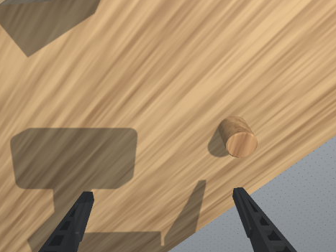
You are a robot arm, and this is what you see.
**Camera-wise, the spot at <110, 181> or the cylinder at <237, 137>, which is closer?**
The cylinder at <237, 137> is in front.

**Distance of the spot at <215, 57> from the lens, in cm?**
Approximately 13.3 cm.

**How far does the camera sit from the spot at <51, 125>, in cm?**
Depth: 15.4 cm.

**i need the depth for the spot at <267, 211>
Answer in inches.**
Roughly 60.8 in from the viewpoint.

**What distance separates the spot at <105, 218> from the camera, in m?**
That's 0.204 m.

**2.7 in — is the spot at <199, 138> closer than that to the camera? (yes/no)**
No

